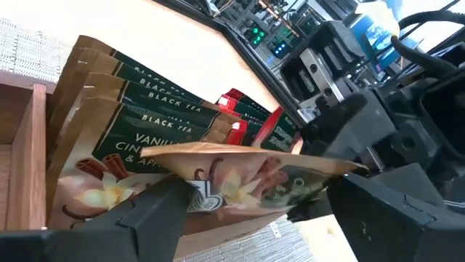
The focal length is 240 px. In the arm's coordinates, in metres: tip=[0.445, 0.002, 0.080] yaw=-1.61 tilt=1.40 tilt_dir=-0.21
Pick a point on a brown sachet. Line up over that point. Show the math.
Brown sachet: at (247, 171)
Where the gripper would land: (156, 245)
Gap right in the image ≈ -0.015 m (measured parallel to the ground, though from here the point appears right of the landing spot)
Gap up in the image ≈ -0.017 m (measured parallel to the ground, though from here the point appears above the landing spot)
Image right, in the arm's axes = (cos(yaw), sin(yaw)) = (cos(-1.61), sin(-1.61)) = (-0.039, -0.999)
Image up, in the arm's axes = (-sin(yaw), cos(yaw)) = (0.999, -0.039)
Move = gap right × image right + gap up × image up = -0.015 × (-0.039, -0.999) + (-0.017) × (0.999, -0.039) = (-0.016, 0.016) m
New position = tip + move = (0.445, 0.002) + (-0.016, 0.016) = (0.429, 0.018) m
Length of the move = √((-0.016)² + 0.016²) = 0.023 m
Lined up before the move (within 0.02 m)? 0.023 ≥ 0.02, so no
